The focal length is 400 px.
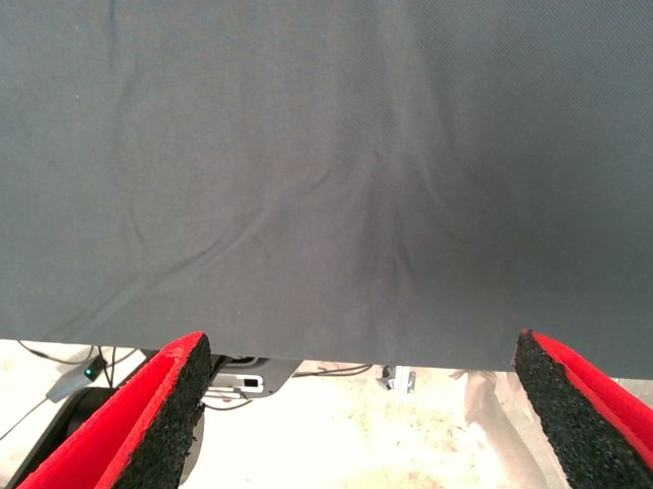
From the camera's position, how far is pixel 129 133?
0.216m

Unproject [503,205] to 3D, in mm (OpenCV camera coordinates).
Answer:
(101, -27, 226)

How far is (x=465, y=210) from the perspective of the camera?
0.749 feet

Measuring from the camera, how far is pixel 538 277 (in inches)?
9.63

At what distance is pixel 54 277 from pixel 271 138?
0.175 m

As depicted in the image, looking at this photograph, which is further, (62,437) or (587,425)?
(62,437)

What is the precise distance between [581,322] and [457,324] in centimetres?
8.0

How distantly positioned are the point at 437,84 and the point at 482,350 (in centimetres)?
17.8

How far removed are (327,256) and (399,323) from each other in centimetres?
6.9

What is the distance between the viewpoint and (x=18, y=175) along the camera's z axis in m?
0.228

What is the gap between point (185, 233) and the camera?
0.241 meters

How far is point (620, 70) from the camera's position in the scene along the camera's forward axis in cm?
19.3

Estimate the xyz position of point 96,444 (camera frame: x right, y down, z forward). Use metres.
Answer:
(-0.037, 0.031, 0.062)

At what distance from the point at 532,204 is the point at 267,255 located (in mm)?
159

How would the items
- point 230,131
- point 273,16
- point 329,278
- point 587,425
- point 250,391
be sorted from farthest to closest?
point 250,391 → point 329,278 → point 230,131 → point 273,16 → point 587,425

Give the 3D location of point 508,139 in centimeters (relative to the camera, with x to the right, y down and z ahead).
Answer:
(9.7, -6.1, 21.0)

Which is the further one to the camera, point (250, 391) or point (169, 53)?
point (250, 391)

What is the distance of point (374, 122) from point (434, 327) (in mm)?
140

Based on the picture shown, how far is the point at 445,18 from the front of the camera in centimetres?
18.7

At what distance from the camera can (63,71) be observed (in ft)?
0.666

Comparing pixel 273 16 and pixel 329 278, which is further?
pixel 329 278

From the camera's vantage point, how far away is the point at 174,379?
0.076m

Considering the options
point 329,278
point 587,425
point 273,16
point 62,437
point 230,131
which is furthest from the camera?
point 62,437
